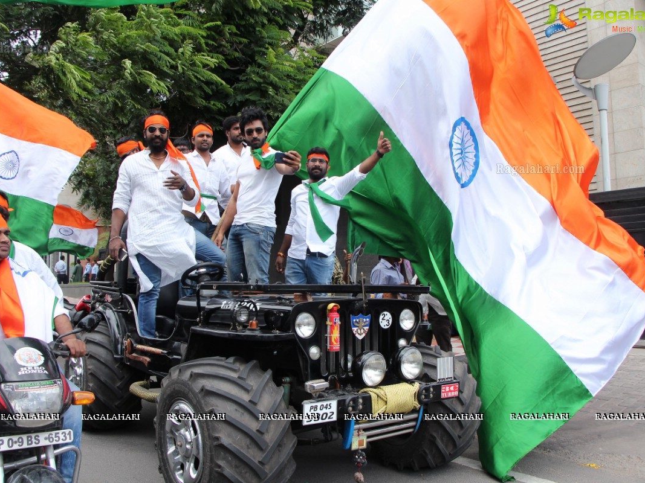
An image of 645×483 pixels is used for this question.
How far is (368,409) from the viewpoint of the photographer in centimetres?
372

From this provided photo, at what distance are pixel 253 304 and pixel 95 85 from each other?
7.76 m

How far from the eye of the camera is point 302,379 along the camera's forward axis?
155 inches

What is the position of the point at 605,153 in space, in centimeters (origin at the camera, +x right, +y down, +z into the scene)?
(432, -134, 941)

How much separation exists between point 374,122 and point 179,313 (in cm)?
250

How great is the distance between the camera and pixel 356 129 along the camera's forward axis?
5830 millimetres

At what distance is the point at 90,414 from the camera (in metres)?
5.67

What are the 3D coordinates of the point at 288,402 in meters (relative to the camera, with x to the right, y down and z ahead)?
(-0.22, 1.04, 4.00)

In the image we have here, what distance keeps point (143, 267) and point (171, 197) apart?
0.72m

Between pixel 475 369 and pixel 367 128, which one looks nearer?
pixel 475 369

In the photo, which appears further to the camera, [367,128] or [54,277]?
[367,128]

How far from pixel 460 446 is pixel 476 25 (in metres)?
3.81

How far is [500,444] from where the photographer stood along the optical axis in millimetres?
4446

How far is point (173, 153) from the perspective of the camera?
6047 millimetres

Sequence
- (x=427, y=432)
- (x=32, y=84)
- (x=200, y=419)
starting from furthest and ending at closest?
1. (x=32, y=84)
2. (x=427, y=432)
3. (x=200, y=419)

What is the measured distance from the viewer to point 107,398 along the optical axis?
5550mm

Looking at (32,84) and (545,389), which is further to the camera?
(32,84)

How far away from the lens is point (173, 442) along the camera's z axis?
3.95 m

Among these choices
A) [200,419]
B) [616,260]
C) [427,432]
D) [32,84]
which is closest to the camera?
[200,419]

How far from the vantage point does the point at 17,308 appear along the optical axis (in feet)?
11.4

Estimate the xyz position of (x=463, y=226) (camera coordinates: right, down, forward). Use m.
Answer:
(1.24, -0.13, 5.42)

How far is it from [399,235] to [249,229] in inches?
64.7

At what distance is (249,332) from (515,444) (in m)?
2.11
